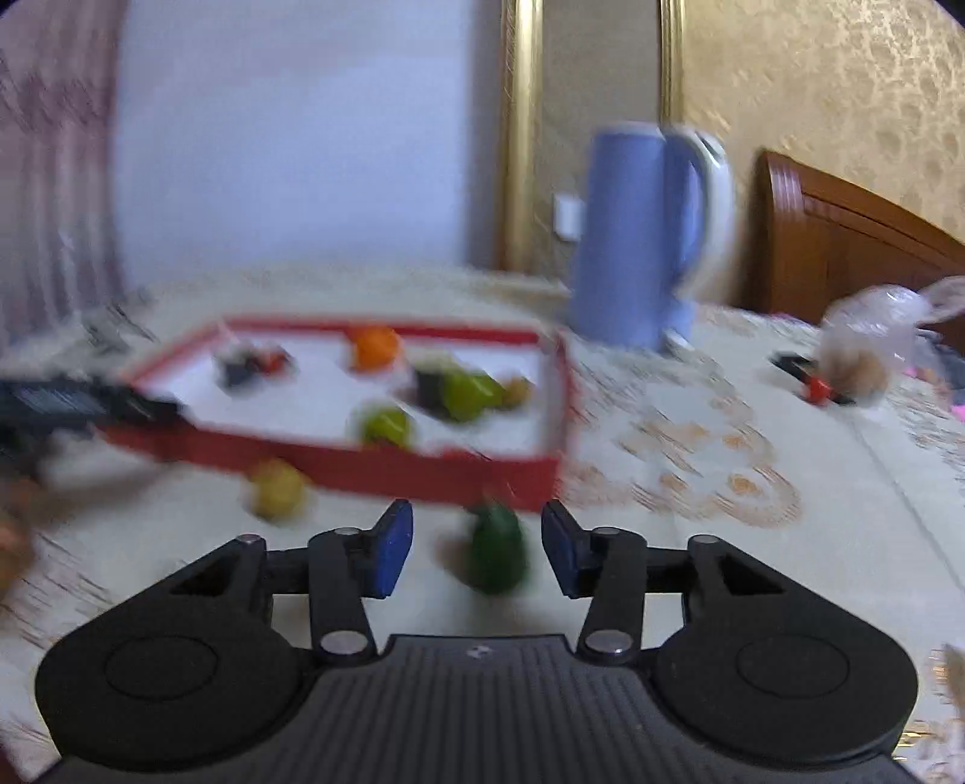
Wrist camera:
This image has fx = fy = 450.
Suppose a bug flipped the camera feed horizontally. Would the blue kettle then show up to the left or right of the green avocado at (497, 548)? Left.
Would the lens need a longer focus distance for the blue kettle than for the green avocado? Yes.
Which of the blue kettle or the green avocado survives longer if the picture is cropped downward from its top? The green avocado.
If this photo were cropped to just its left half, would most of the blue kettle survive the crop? No.
